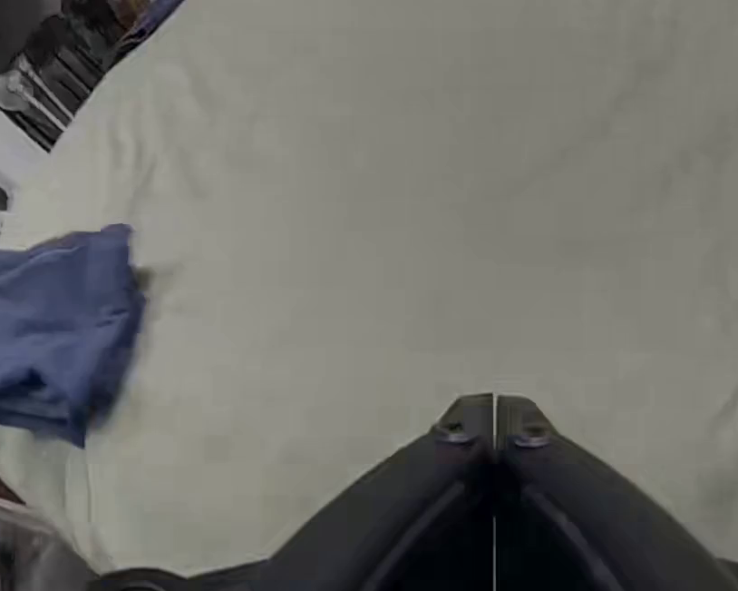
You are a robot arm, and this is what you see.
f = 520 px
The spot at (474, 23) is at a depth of 284 millimetres.
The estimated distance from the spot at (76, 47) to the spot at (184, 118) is 5309 millimetres.
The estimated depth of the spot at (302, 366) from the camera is 243 millimetres.
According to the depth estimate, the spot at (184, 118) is 537 millimetres from the camera.
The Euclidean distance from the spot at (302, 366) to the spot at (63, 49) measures 5609 millimetres.
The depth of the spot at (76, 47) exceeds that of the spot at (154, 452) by 4142 millimetres.
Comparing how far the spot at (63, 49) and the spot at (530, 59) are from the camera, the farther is the spot at (63, 49).
